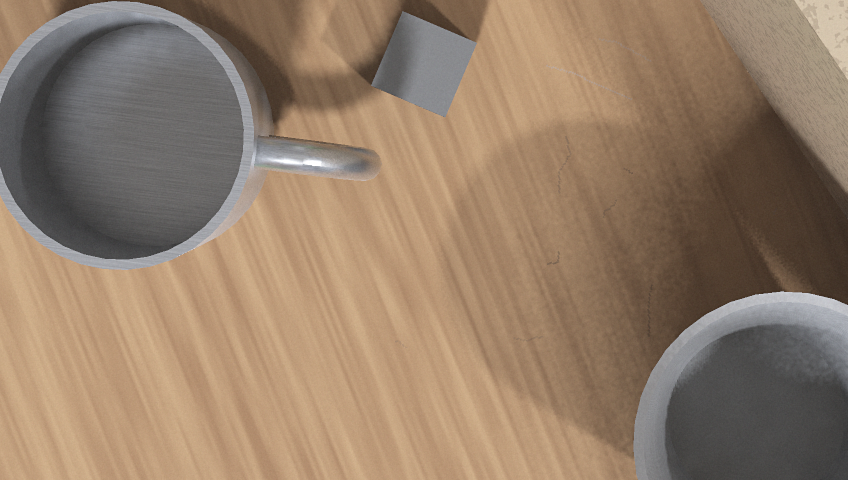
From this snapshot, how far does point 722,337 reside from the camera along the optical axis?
1032mm

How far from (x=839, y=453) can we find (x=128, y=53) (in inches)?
10.43

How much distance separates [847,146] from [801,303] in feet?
0.20

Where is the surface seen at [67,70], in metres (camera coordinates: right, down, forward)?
(-0.116, -0.055, 1.030)

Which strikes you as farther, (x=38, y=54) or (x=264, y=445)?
(x=264, y=445)

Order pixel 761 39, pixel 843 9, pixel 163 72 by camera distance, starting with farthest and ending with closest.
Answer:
pixel 163 72, pixel 761 39, pixel 843 9

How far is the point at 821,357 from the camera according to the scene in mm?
1032

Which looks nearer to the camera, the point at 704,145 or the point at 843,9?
the point at 843,9

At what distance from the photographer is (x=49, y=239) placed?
923 mm

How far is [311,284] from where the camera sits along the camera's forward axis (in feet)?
3.40

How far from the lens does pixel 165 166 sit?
1.03m

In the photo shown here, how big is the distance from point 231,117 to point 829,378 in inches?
8.35

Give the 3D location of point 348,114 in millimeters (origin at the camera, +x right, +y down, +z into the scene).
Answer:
(-25, -41, 1034)

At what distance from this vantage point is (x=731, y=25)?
991 mm

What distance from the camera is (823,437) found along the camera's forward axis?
1.03 meters

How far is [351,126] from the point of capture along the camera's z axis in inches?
40.70

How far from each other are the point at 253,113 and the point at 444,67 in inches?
3.85
